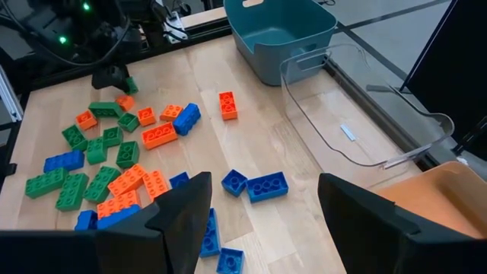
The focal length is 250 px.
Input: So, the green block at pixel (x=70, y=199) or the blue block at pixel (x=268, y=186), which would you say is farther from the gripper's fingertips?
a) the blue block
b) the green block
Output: b)
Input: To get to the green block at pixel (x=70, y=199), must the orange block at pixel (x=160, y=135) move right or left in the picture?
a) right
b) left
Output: b)
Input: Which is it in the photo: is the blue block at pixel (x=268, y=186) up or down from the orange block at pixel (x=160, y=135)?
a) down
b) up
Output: a)
